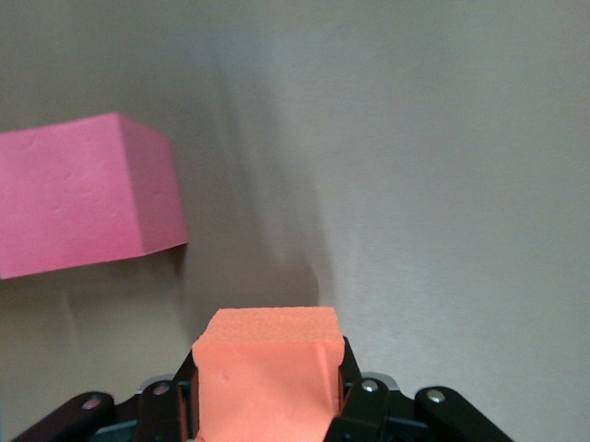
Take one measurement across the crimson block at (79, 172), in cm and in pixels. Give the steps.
True span ≈ 5.8 cm
Endpoints: (71, 121), (94, 262)
Apparent span = √((94 − 71)² + (262 − 121)²) = 143 px
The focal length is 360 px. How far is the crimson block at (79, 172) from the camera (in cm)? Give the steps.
Distance from the camera = focal length × true span / apparent span = 360 × 5.8 / 143 = 14.6 cm
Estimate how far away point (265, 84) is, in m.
0.20
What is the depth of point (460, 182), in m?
0.20
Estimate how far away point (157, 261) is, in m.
0.20
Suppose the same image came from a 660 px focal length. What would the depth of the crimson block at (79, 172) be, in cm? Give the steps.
Distance from the camera = focal length × true span / apparent span = 660 × 5.8 / 143 = 26.8 cm
